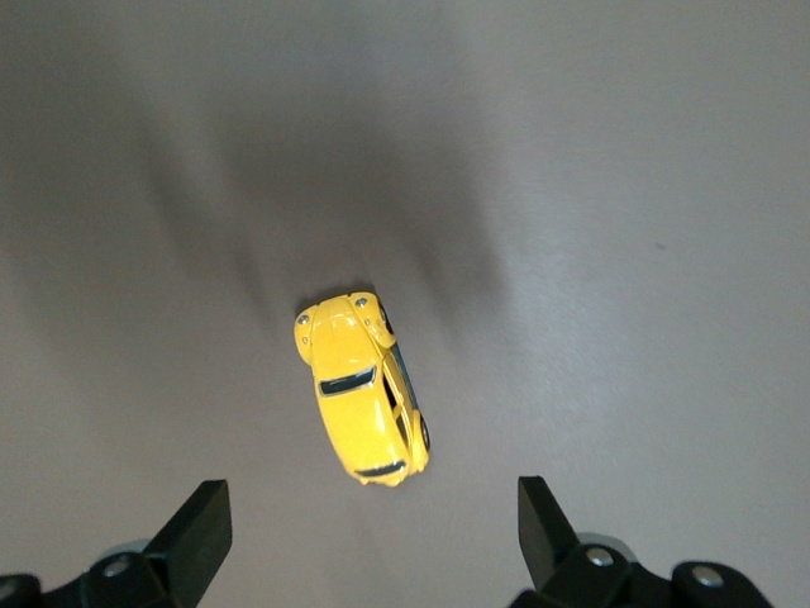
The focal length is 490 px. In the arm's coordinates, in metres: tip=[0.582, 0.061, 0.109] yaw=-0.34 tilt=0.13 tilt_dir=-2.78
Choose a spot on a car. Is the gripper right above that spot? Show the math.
Car: pixel (365, 389)
Going straight down, the gripper lands at: (398, 402)
Error right in the picture ≈ -0.015 m
Error up in the picture ≈ 0.010 m
Picture right, in the arm's axes = (cos(yaw), sin(yaw)) = (cos(-0.34), sin(-0.34)) = (0.943, -0.333)
Picture up, in the arm's axes = (-sin(yaw), cos(yaw)) = (0.333, 0.943)
Move = error right × picture right + error up × picture up = -0.015 × (0.943, -0.333) + 0.010 × (0.333, 0.943) = (-0.011, 0.014) m
Target = tip + move = (0.582, 0.061) + (-0.011, 0.014) = (0.571, 0.075) m
Length of the move = √((-0.011)² + 0.014²) = 0.018 m
Lined up (within 0.02 m)? 0.018 < 0.02, so yes
